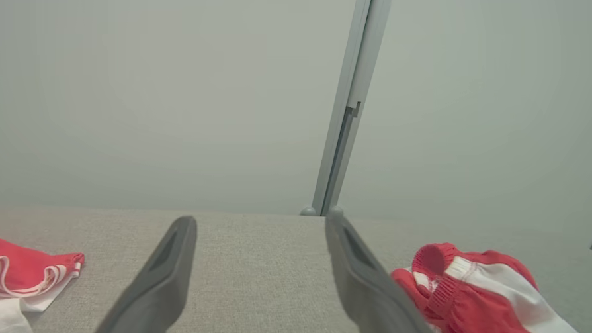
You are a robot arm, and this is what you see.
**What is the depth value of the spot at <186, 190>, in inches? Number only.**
26.4

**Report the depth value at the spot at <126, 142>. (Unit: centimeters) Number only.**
60.4

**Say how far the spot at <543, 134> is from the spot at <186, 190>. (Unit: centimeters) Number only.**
84.4

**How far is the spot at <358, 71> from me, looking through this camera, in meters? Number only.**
0.676

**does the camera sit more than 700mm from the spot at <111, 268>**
Nope

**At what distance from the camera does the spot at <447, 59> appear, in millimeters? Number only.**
708

